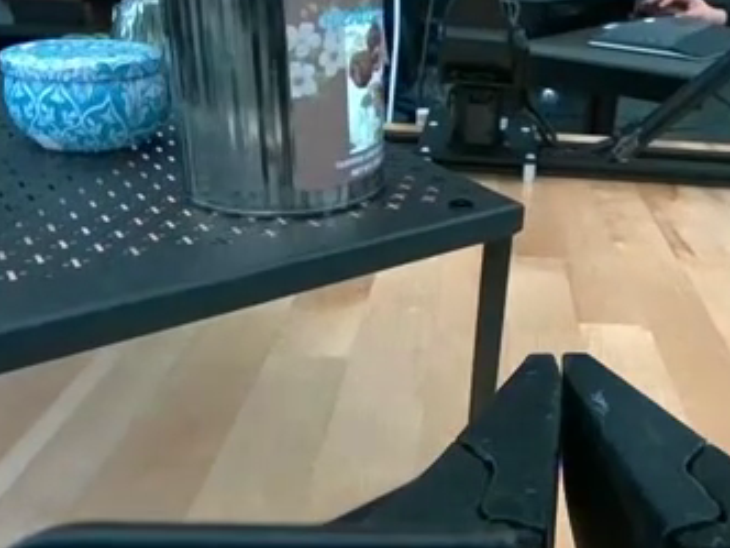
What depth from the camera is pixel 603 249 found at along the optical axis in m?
0.558

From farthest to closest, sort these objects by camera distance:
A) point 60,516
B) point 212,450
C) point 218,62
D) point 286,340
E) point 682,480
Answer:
point 286,340
point 212,450
point 60,516
point 218,62
point 682,480

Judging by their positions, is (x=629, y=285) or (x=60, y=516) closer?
(x=60, y=516)

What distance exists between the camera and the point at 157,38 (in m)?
0.414

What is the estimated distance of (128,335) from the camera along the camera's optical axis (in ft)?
0.665

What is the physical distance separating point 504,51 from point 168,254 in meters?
0.512

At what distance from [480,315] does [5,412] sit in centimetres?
24.7

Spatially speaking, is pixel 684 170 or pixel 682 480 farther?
pixel 684 170

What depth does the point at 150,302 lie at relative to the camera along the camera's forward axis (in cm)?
20.3

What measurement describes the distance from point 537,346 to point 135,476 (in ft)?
0.749

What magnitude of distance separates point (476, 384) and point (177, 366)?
18.8cm

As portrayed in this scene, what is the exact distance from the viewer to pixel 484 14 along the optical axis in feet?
2.095

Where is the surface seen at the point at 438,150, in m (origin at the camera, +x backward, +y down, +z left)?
(-0.736, -0.128, -0.078)

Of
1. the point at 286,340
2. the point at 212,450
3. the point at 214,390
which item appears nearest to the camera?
the point at 212,450

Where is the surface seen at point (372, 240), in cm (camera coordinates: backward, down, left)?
(-23.6, -1.1, -0.3)

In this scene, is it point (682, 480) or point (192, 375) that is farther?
point (192, 375)

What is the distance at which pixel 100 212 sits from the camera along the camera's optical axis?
25.7 centimetres

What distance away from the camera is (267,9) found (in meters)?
0.220

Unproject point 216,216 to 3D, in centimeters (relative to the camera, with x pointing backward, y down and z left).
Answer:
(-25.5, -2.0, 4.9)

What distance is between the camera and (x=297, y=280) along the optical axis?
0.735ft

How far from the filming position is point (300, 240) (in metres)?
0.235

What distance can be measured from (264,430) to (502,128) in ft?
1.526

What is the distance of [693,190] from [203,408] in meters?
0.543
